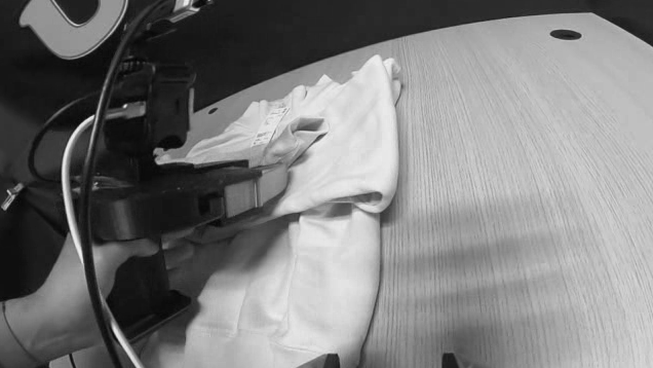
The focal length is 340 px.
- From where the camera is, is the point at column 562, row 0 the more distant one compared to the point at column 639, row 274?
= yes
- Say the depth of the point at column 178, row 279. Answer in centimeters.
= 31.4
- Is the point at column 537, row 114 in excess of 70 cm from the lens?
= no
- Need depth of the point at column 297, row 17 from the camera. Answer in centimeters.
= 58.9
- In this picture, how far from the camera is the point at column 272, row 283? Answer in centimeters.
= 28.6
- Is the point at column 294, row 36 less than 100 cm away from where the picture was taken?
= yes
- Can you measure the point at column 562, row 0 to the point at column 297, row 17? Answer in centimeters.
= 55.4
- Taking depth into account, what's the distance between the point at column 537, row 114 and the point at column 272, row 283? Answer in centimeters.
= 33.5
